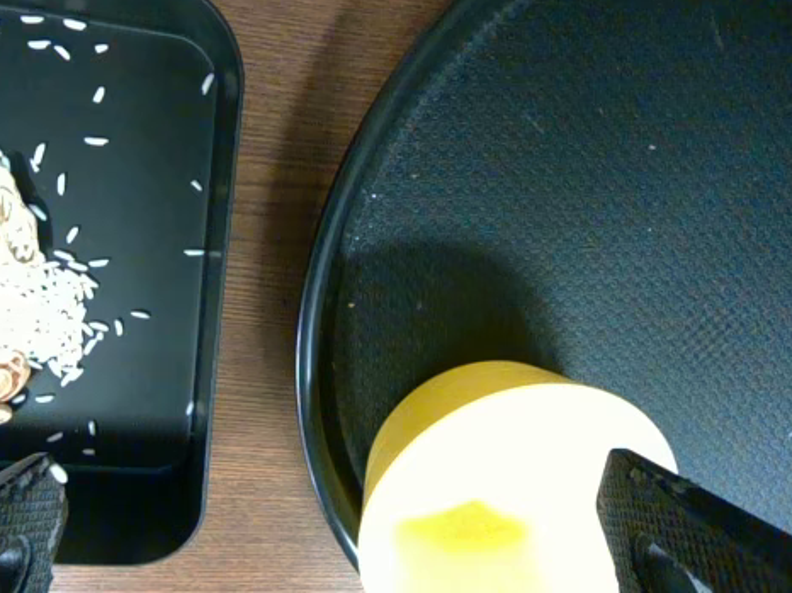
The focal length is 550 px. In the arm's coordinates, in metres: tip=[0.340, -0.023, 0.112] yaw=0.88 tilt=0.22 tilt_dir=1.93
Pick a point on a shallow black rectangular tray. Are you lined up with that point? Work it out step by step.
Shallow black rectangular tray: at (167, 118)
Going straight down, the gripper lands at: (300, 307)
Gap right in the image ~ -0.044 m
Gap up in the image ~ 0.064 m
Image right, in the arm's axes = (cos(yaw), sin(yaw)) = (cos(0.88), sin(0.88)) = (0.637, 0.771)
Image up, in the arm's axes = (-sin(yaw), cos(yaw)) = (-0.771, 0.637)
Move = gap right * image right + gap up * image up = -0.044 * (0.637, 0.771) + 0.064 * (-0.771, 0.637) = (-0.077, 0.007) m
Target = tip + move = (0.340, -0.023) + (-0.077, 0.007) = (0.263, -0.016) m
Length of the move = sqrt((-0.077)**2 + 0.007**2) = 0.077 m
Lined up (within 0.02 m)? 0.077 >= 0.02, so no
